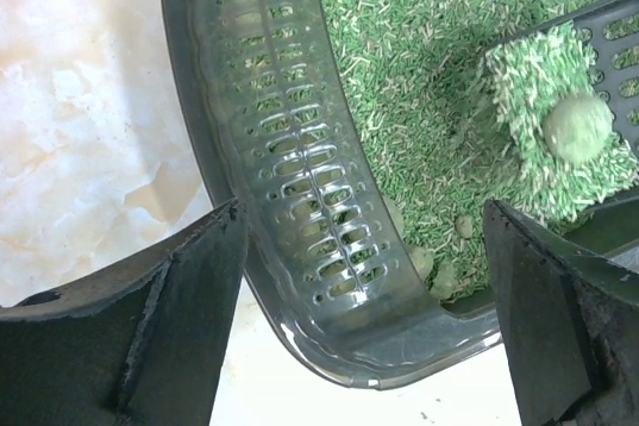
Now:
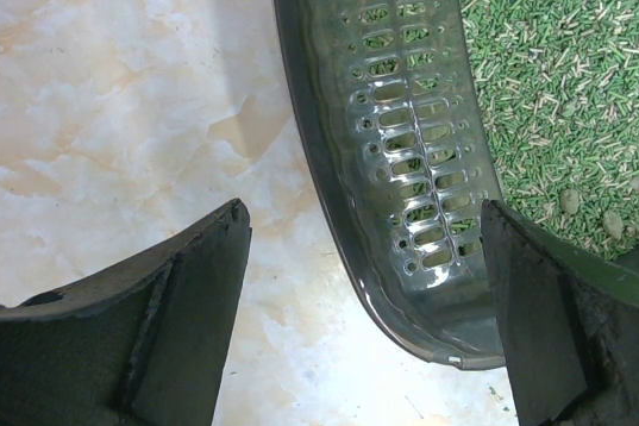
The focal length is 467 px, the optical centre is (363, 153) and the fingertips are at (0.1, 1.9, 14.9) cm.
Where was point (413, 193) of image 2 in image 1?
[313, 232]
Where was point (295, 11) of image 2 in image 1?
[194, 84]
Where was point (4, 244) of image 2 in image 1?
out of view
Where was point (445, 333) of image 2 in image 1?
[358, 355]
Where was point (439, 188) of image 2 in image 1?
[338, 224]
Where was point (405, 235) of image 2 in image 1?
[311, 269]
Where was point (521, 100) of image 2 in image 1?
[410, 142]
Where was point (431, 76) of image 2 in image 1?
[319, 129]
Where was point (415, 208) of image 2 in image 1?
[318, 244]
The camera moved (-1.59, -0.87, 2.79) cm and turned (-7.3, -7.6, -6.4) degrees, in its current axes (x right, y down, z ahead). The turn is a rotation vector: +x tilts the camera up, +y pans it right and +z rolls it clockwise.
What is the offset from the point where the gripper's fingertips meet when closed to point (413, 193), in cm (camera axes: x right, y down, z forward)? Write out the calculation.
Match in image 1: (313, 232)
Lens distortion: small
Without the rotation = (313, 232) rotated by (7.3, 7.6, 6.4) degrees = (370, 169)
Parallax in x = 370 - 413 = -43 px
Pixels from centre = 370 - 363 = 7 px
Depth = (focal length * move right - pixels from centre * move ahead) / parallax = (467 * (-1.59) - 7 * 2.79) / (-43) = (-742.53 - 19.53) / (-43) = -762.06 / (-43) = 17.7 cm
Right of the camera = (x - centre x) * depth / focal length = (413 - 363) * 17.7 / 467 = 1.9 cm
Down from the camera = (y - centre y) * depth / focal length = (193 - 153) * 17.7 / 467 = 1.5 cm
Offset = (right, down, depth) - fingertips = (1.9, 1.5, 17.7) - (0.1, 1.9, 14.9) = (1.8, -0.4, 2.8) cm
Between the fingers? no
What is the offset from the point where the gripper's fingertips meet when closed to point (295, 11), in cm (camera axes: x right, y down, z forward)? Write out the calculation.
Match in image 1: (194, 84)
Lens distortion: small
Without the rotation = (194, 84) rotated by (7.3, 7.6, 6.4) degrees = (269, 10)
Parallax in x = 269 - 295 = -26 px
Pixels from centre = 269 - 363 = -94 px
Depth = (focal length * move right - pixels from centre * move ahead) / parallax = (467 * (-1.59) - (-94) * 2.79) / (-26) = (-742.53 - (-262.26)) / (-26) = -480.27 / (-26) = 18.5 cm
Right of the camera = (x - centre x) * depth / focal length = (295 - 363) * 18.5 / 467 = -2.7 cm
Down from the camera = (y - centre y) * depth / focal length = (11 - 153) * 18.5 / 467 = -5.6 cm
Offset = (right, down, depth) - fingertips = (-2.7, -5.6, 18.5) - (0.1, 1.9, 14.9) = (-2.8, -7.5, 3.6) cm
Between the fingers? no
